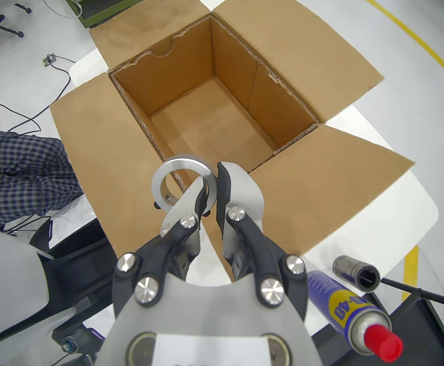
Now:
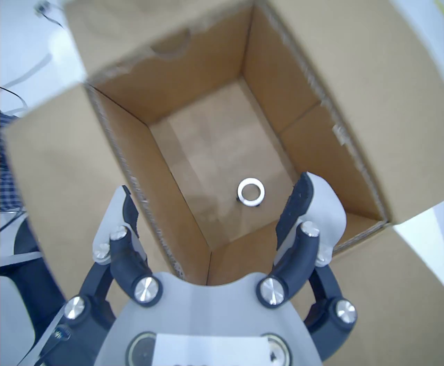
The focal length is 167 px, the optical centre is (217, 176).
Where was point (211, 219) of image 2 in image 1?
hidden
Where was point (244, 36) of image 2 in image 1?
[209, 42]
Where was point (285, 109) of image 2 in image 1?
[245, 83]
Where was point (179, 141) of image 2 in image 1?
[174, 124]
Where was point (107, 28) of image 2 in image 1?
[121, 41]
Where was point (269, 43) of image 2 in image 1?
[224, 40]
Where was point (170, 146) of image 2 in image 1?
[166, 128]
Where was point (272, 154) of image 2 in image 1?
[245, 123]
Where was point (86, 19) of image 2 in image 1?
[107, 37]
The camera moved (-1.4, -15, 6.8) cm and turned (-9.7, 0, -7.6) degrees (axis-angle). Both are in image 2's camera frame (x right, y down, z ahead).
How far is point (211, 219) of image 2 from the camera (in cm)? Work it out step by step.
Same point in image 1: hidden, so can't triangulate
Depth by eye ≈ 32.7 cm
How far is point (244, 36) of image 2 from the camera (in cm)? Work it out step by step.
Same point in image 1: (209, 42)
Lens distortion: too large to triangulate
Depth by eye ≈ 23.4 cm
